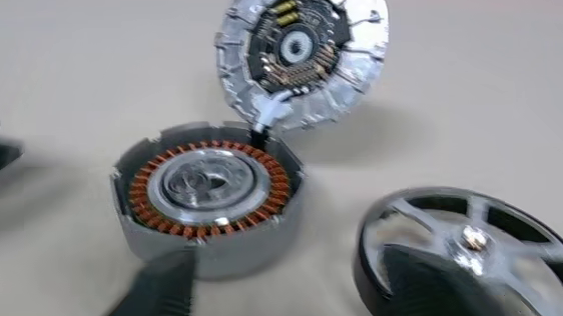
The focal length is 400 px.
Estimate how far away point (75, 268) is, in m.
0.189
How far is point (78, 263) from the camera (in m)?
0.191
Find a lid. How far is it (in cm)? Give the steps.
Location: (301, 40)
Edges: (217, 53), (384, 53)
Size in the image = 384 - 217 = 167 px
Real size ~ 9.0 cm
Distance = focal length * real size / size in the image = 400 * 9.0 / 167 = 21.6 cm
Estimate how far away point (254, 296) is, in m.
0.173
